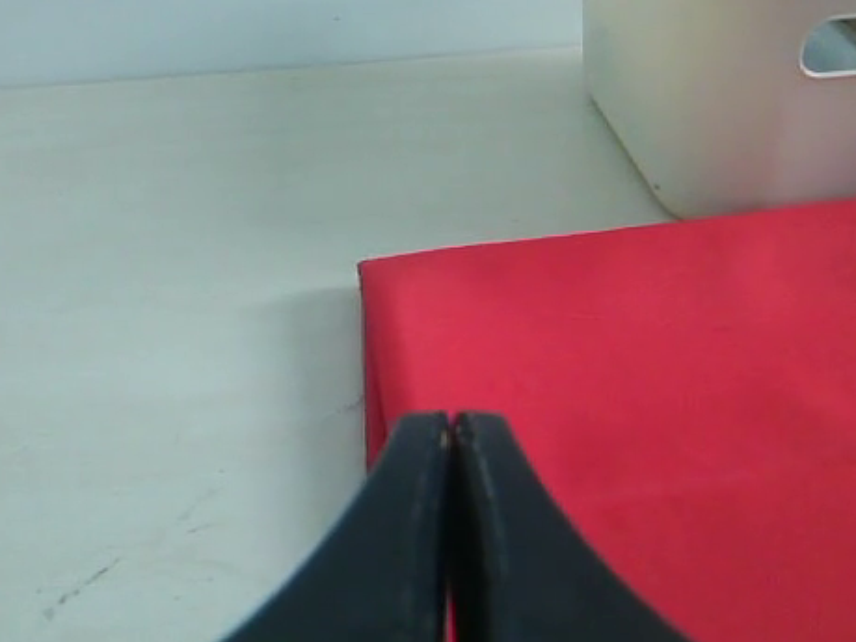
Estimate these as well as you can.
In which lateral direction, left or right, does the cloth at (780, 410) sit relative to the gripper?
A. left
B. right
B
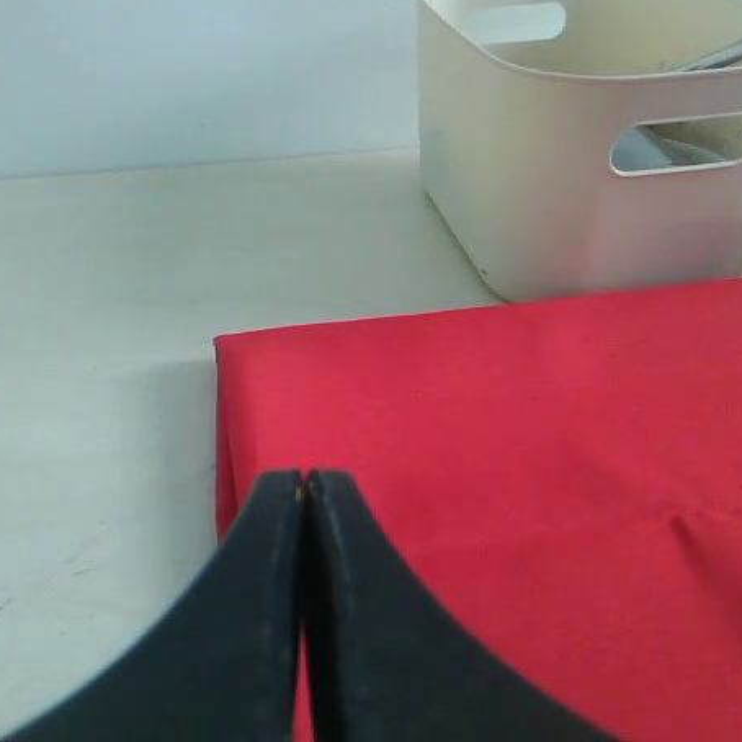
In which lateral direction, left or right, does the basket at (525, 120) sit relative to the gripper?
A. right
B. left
A
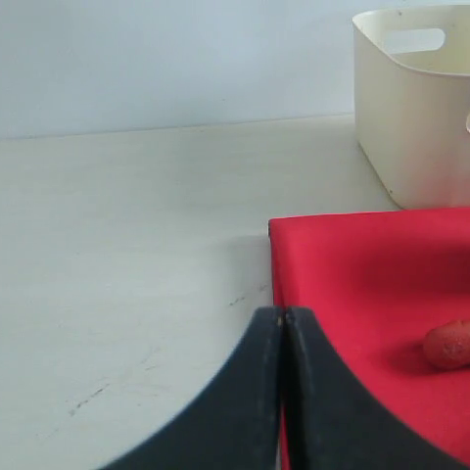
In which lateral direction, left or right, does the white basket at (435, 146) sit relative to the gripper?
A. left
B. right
B
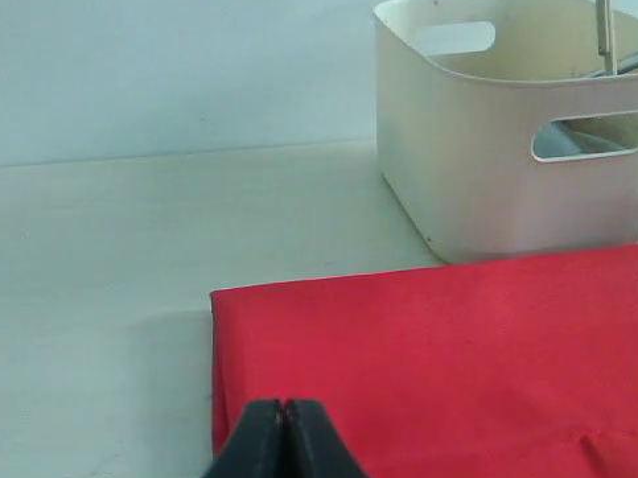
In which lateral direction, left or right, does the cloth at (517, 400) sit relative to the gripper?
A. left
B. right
B
